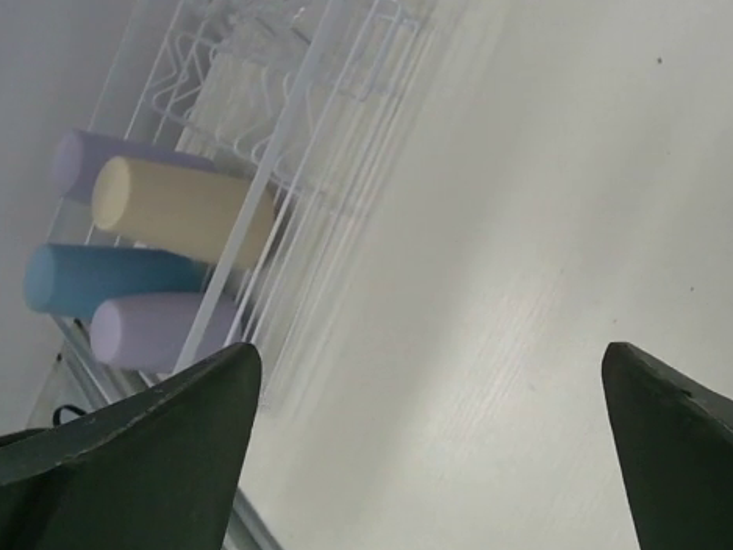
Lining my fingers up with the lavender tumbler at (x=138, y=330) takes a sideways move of ten inches left.
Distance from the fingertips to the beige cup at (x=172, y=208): seventeen inches.
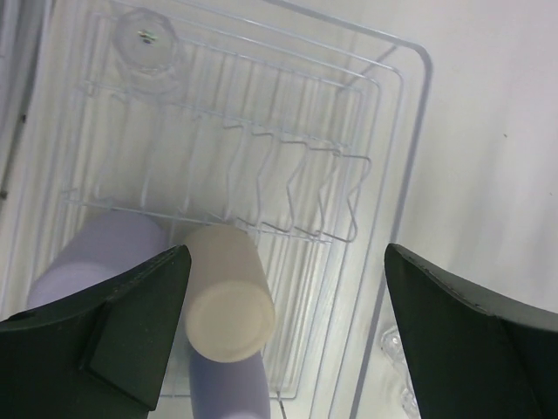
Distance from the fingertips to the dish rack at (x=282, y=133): ten inches.
